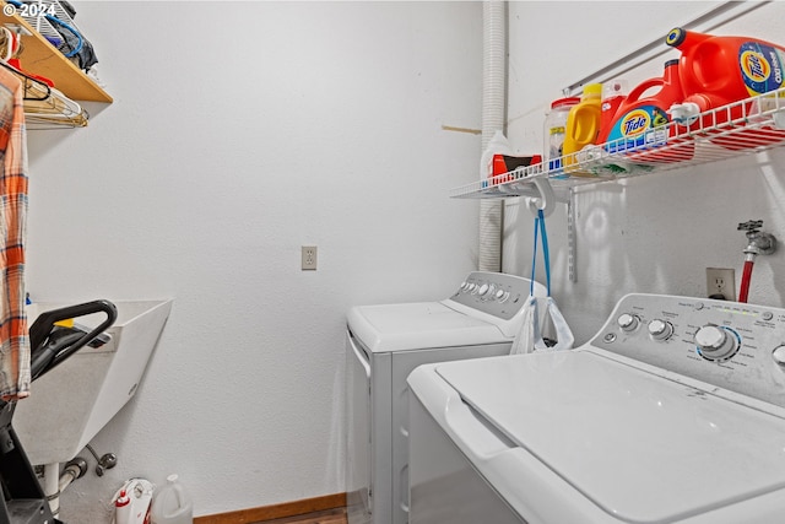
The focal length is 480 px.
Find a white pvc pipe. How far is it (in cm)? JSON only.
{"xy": [52, 486], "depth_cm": 156.4}
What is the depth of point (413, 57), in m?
2.251
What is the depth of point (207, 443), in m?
2.020
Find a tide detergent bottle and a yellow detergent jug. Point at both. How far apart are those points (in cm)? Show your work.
Tide detergent bottle: pixel (649, 122), depth ≈ 114.4 cm
Yellow detergent jug: pixel (583, 123), depth ≈ 140.5 cm
Difference in the image plane ≈ 9.1 cm
Depth difference = 140.5 − 114.4 = 26.1 cm
Total distance = √(difference in the image plane² + depth difference²) = √(9.1² + 26.1²) = 27.6 cm
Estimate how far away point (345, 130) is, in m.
2.163
